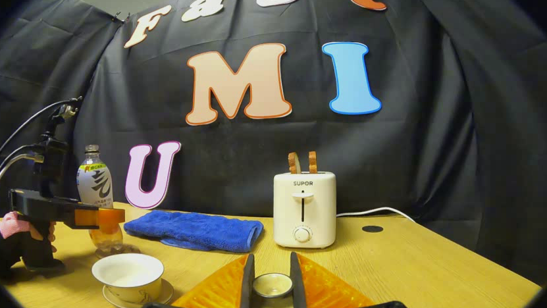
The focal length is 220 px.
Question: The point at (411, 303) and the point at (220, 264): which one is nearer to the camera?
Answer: The point at (411, 303)

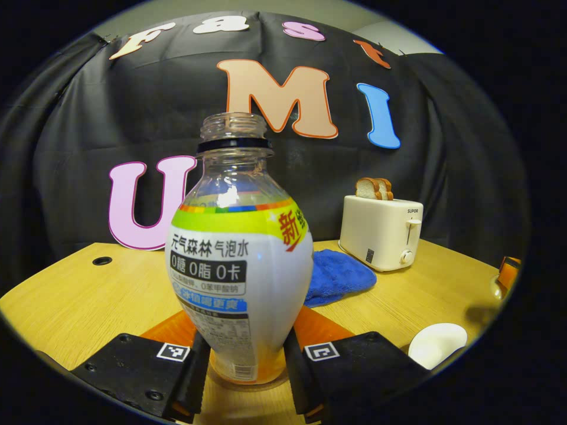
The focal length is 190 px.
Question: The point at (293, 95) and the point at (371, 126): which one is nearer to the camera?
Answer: The point at (293, 95)

